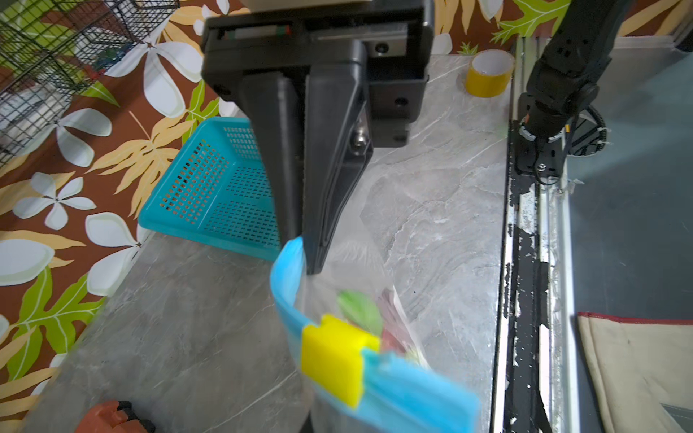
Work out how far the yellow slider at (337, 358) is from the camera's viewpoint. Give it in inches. Approx. 2.5 inches
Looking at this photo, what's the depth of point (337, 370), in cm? Approx. 6.2 centimeters
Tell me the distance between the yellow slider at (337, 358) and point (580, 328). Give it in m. Approx. 0.420 meters
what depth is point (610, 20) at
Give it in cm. Approx. 28.4 centimeters
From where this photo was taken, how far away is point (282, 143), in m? Approx. 0.098 meters
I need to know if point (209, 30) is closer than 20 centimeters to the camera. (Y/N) Y
